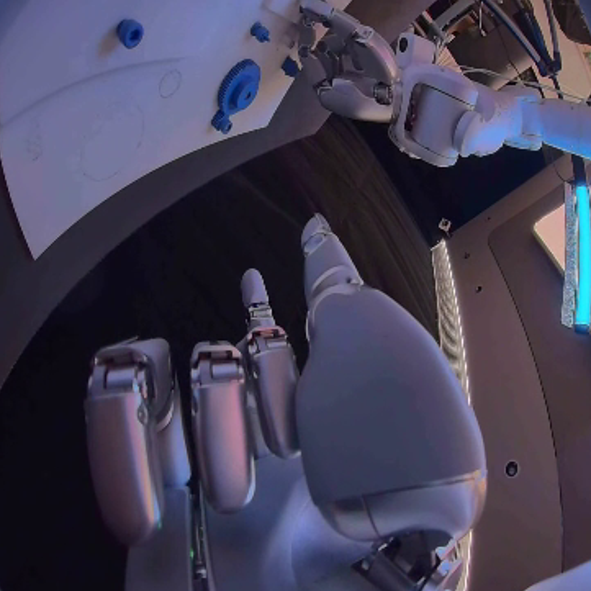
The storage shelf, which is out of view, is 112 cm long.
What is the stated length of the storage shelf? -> 112 cm
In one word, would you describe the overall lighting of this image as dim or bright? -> Dim
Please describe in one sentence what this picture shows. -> A robotic hand with metallic grey fingers appears in the foreground, while a second robotic hand reaches toward several blue parts, including a toothed gear, on a white surface.
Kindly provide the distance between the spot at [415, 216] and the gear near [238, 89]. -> 2.53 m
